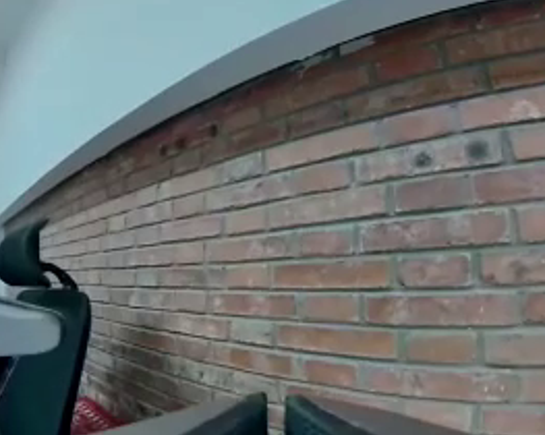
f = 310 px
Can you tell me which is farther away, the surface at (160, 398) or the surface at (423, 162)? -> the surface at (160, 398)
Tell me the distance from the viewpoint to the surface at (427, 320). Report lengths in inches. -> 17.5 inches
depth of the surface at (222, 326)
Report lengths in inches. -> 26.8 inches
Which is nearer to us in this shot, the surface at (415, 32) or the surface at (502, 386)? -> the surface at (502, 386)
Not the pixel distance, the real one: how far is the surface at (274, 59) from the surface at (415, 32)? Report lengths in inches. -> 10.5 inches
is the camera less than 11 inches away from the surface at (274, 59)
Return a boolean. -> false
